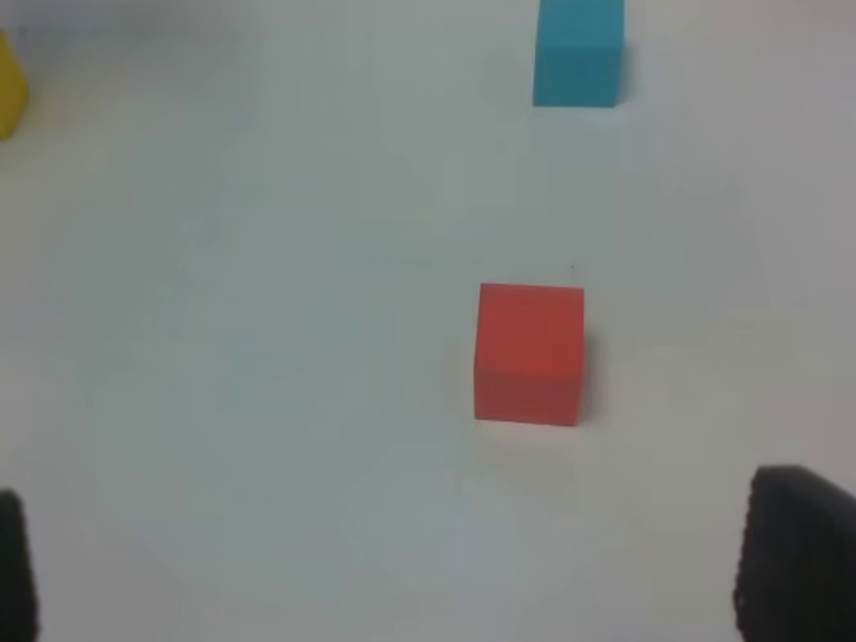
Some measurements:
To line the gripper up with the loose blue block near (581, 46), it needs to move 12.1 centimetres to the right.
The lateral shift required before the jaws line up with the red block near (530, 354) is 7.5 centimetres to the right.
